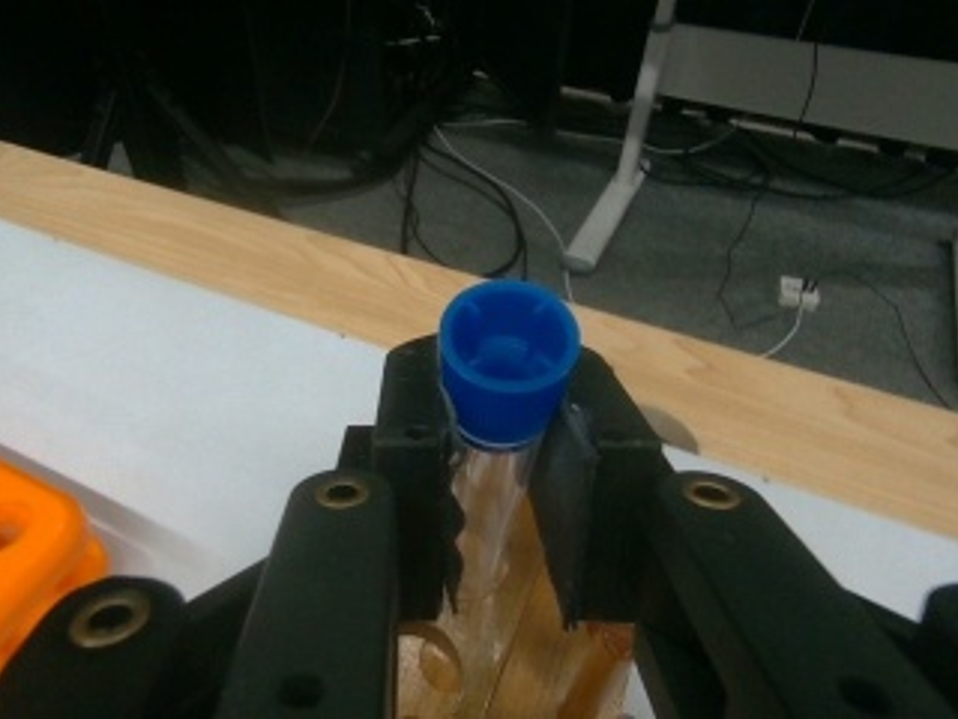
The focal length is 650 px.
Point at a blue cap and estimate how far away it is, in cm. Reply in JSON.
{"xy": [534, 322], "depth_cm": 8.2}
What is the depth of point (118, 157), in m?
1.492
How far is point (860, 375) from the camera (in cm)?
119.7
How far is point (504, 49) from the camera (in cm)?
171.1
